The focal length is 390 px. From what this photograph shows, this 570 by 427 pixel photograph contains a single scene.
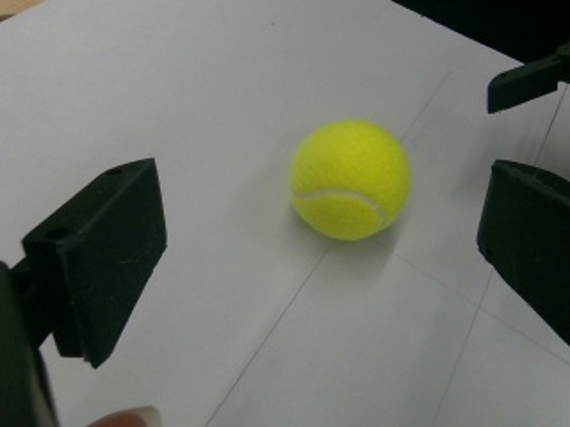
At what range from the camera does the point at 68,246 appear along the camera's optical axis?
0.218 feet

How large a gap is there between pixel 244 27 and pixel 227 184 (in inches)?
6.44

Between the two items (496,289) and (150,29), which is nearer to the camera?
(496,289)

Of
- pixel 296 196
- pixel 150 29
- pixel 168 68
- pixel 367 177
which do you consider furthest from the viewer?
pixel 150 29

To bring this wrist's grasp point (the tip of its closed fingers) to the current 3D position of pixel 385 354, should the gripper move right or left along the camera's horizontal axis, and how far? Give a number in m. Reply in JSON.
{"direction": "right", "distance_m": 0.045}

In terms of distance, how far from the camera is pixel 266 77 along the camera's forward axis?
0.986ft

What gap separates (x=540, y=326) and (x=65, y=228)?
0.824 feet

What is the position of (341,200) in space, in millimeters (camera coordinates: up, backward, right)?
(7, -190, 28)

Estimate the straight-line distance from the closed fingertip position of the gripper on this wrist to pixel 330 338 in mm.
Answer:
121

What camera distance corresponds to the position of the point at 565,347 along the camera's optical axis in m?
0.216

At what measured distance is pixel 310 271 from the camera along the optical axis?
223mm

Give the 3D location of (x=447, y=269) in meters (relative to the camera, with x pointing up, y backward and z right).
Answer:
(-0.035, -0.234, 0.100)

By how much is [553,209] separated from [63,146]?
0.260 metres

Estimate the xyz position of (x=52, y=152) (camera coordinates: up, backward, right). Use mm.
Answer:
(38, -242, -144)

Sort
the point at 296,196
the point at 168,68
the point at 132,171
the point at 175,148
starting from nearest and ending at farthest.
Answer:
the point at 132,171 < the point at 296,196 < the point at 175,148 < the point at 168,68

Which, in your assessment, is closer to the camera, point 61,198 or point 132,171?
point 132,171

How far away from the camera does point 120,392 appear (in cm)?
18.1

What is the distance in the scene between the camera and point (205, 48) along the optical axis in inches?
12.19

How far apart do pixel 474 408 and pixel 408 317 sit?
5.4 cm

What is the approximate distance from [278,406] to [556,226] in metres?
0.154

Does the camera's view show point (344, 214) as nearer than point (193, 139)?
Yes

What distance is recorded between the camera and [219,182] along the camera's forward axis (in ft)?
0.808

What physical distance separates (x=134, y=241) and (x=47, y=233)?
2.0cm

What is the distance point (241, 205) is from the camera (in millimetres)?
240

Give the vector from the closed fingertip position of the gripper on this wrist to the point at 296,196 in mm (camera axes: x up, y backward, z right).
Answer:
(4, -100, -2)

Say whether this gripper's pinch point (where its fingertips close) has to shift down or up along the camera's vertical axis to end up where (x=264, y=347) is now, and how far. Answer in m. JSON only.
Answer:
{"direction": "down", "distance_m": 0.073}

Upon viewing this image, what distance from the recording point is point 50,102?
0.263 metres
